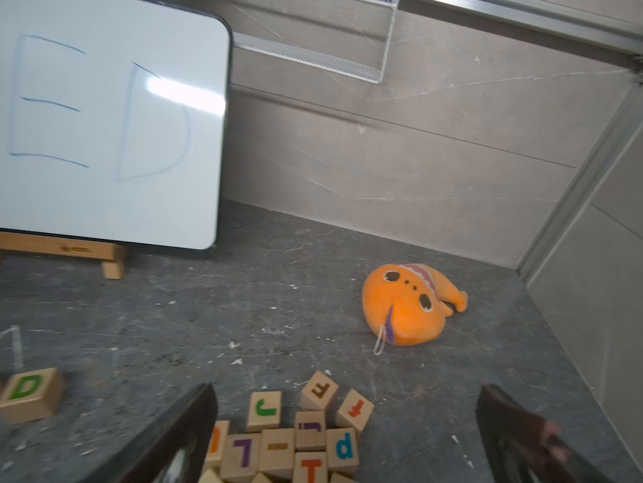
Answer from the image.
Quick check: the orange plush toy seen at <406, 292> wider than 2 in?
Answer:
Yes.
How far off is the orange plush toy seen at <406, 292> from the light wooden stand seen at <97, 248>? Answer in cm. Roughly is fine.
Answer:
The distance is about 40 cm.
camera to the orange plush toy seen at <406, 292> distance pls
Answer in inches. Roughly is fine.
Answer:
Maybe 14 in.
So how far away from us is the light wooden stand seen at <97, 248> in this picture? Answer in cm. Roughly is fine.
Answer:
Maybe 35 cm.
